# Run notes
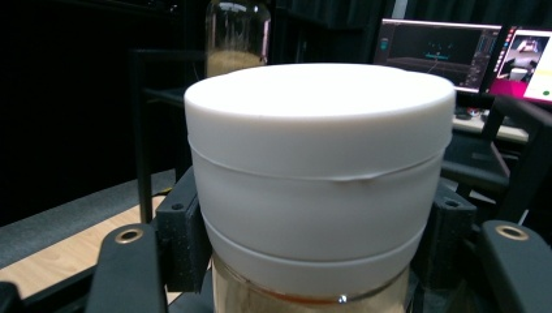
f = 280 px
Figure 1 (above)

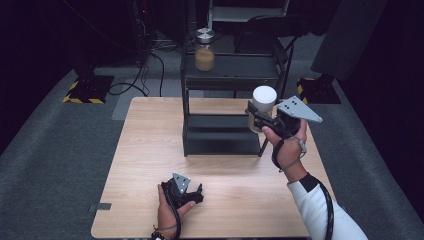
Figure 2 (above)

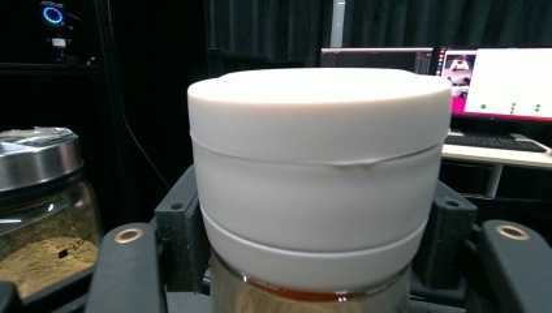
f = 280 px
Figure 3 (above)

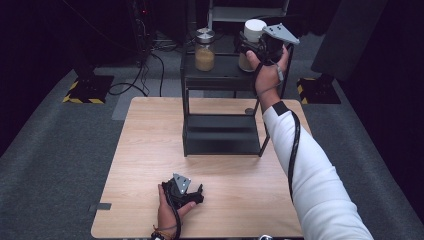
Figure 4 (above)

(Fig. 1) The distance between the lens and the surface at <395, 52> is 178.1 cm.
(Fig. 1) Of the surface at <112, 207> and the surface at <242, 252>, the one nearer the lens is the surface at <242, 252>.
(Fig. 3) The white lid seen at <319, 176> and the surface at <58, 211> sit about 16.2 cm from each other.
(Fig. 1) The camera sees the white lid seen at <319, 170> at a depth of 5.2 cm.
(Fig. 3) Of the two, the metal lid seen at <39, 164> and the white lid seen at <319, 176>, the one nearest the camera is the white lid.
